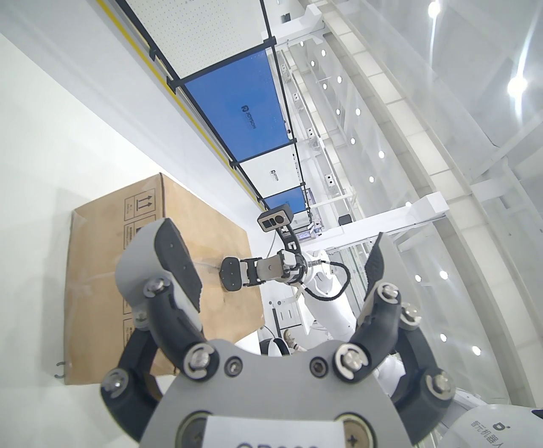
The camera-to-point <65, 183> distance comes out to 0.3 meters.
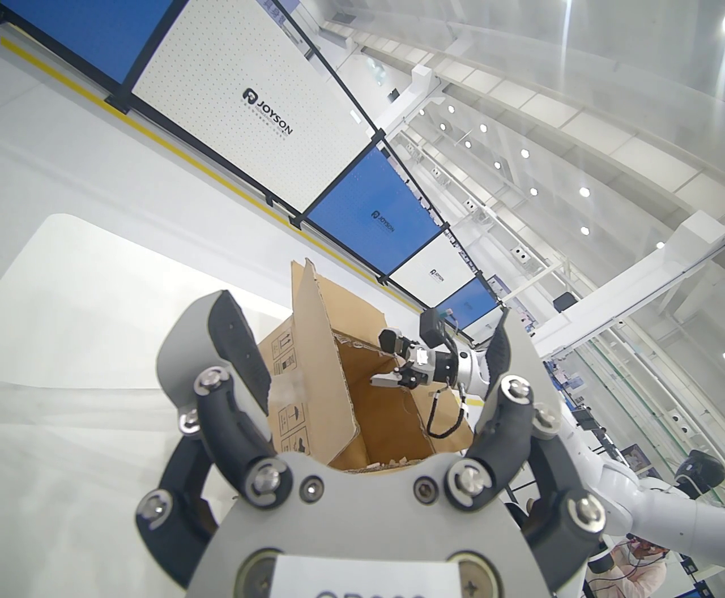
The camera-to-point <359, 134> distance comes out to 2.3 meters.
